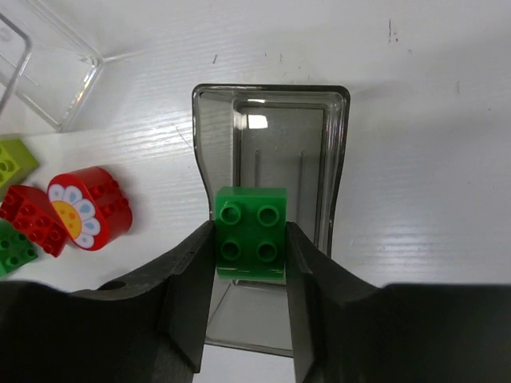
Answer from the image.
Measure the gap from the fingertips to the square green brick at column 249, row 213. -> roughly 16mm
